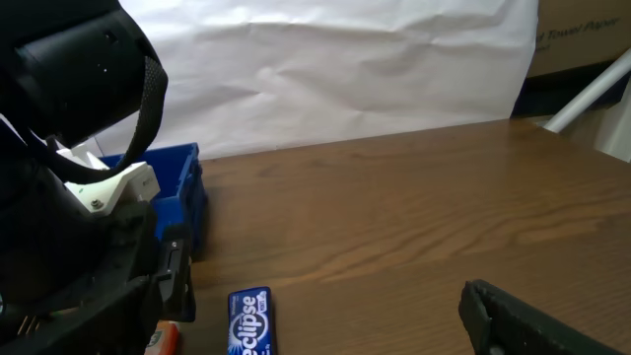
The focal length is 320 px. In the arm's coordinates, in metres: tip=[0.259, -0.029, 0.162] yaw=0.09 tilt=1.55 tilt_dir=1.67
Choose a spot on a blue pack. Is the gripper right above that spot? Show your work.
Blue pack: at (250, 329)
Spot straight below the gripper: below the picture
Gap right in the picture ≈ -0.067 m
Gap up in the picture ≈ 0.093 m
Picture right, in the arm's axes = (cos(yaw), sin(yaw)) = (cos(0.09), sin(0.09)) = (0.996, 0.090)
Picture up, in the arm's axes = (-sin(yaw), cos(yaw)) = (-0.090, 0.996)
Move = gap right × picture right + gap up × picture up = -0.067 × (0.996, 0.090) + 0.093 × (-0.090, 0.996) = (-0.075, 0.087) m
Target = tip + move = (0.259, -0.029) + (-0.075, 0.087) = (0.184, 0.058) m
Distance to move = √((-0.075)² + 0.087²) = 0.115 m
Lined up (within 0.02 m)? 0.115 ≥ 0.02, so no
